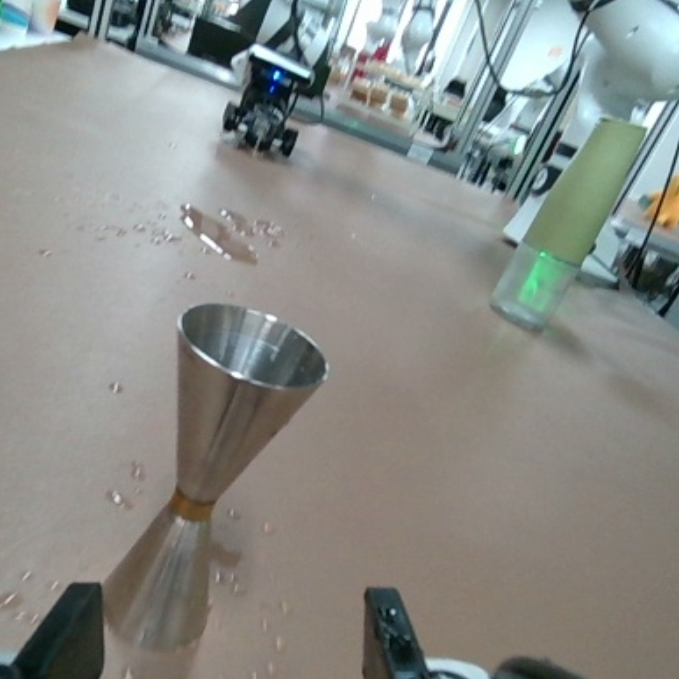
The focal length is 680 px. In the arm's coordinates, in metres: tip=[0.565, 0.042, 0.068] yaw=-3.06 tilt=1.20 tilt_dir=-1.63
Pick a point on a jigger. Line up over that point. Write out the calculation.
Jigger: at (214, 464)
Where the gripper would land: below the picture
Error right in the picture ~ -0.010 m
Error up in the picture ~ 0.058 m
Picture right, in the arm's axes = (cos(yaw), sin(yaw)) = (cos(-3.06), sin(-3.06)) = (-0.997, -0.082)
Picture up, in the arm's axes = (-sin(yaw), cos(yaw)) = (0.082, -0.997)
Move = error right * picture right + error up * picture up = -0.010 * (-0.997, -0.082) + 0.058 * (0.082, -0.997) = (0.015, -0.057) m
Goal = tip + move = (0.565, 0.042) + (0.015, -0.057) = (0.580, -0.015) m
Length of the move = sqrt(0.015**2 + (-0.057)**2) = 0.059 m
Lined up before moving (within 0.02 m)? 0.059 >= 0.02, so no
